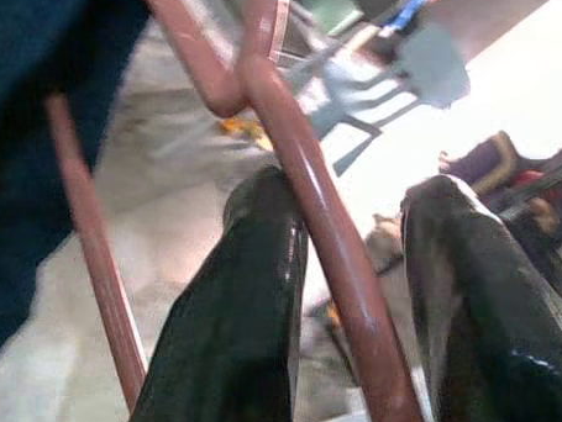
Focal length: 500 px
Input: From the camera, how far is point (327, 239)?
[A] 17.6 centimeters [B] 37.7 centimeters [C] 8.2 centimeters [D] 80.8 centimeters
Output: [C]
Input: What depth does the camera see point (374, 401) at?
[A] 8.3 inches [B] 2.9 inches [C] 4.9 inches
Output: [B]
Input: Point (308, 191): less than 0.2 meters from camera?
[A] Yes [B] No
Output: [A]
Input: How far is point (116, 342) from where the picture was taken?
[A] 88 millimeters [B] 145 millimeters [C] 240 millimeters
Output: [B]
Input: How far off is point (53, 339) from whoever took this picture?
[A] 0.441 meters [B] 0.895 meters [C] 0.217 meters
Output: [B]
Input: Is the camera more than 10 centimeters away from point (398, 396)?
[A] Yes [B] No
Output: [B]
